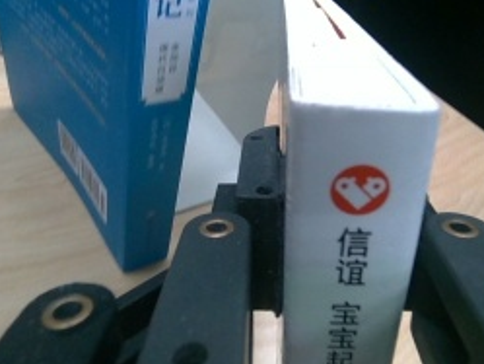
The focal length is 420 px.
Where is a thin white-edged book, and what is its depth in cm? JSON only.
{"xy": [360, 111], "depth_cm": 5.7}
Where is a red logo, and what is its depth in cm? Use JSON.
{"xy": [360, 182], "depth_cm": 6.1}
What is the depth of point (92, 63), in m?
0.18
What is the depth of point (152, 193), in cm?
20.7
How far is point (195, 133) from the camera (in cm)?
34.5
